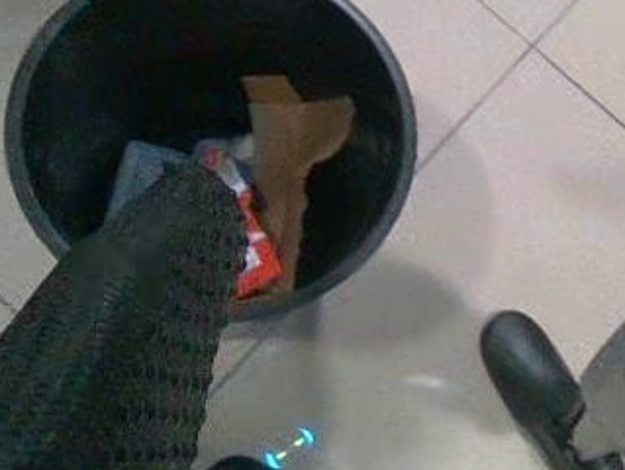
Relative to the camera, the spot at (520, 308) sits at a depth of 0.751 meters.
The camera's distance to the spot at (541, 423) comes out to 0.701 meters.
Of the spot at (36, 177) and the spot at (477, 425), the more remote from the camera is the spot at (477, 425).
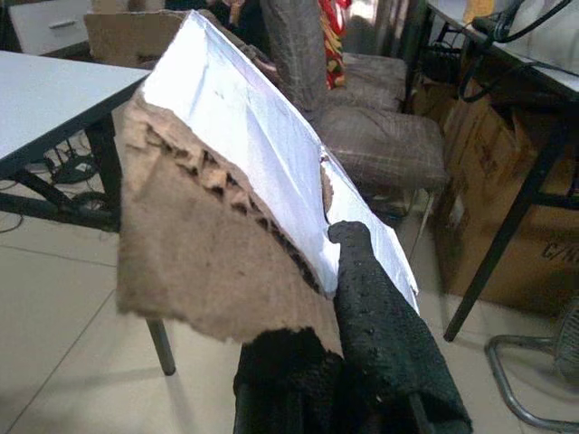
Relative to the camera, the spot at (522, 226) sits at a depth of 0.942 meters.
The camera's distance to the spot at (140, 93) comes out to 0.066 meters.
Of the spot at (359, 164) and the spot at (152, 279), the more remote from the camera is the spot at (359, 164).
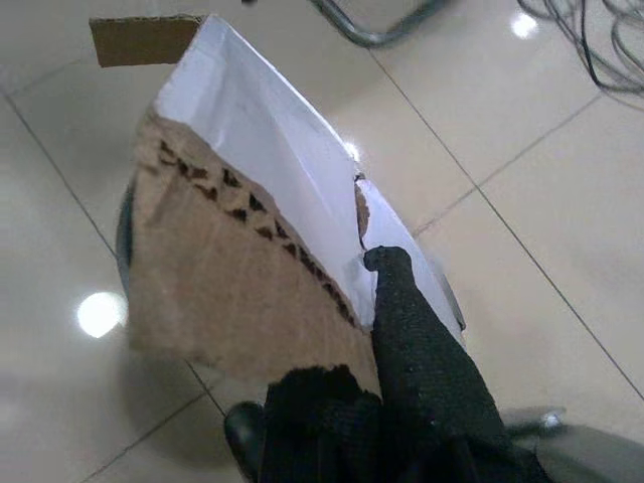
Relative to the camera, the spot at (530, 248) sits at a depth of 0.700 meters.
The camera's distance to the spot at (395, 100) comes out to 0.720 meters.
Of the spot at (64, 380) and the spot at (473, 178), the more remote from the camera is the spot at (473, 178).
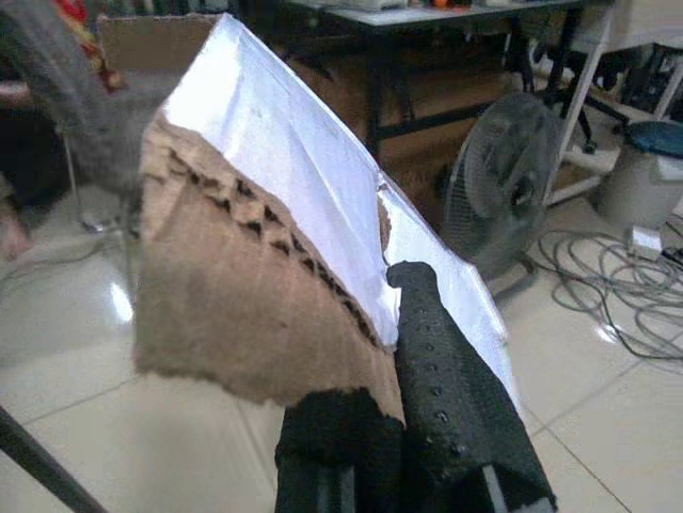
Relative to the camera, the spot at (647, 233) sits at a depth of 1.373 meters.
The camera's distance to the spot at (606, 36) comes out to 1.105 meters.
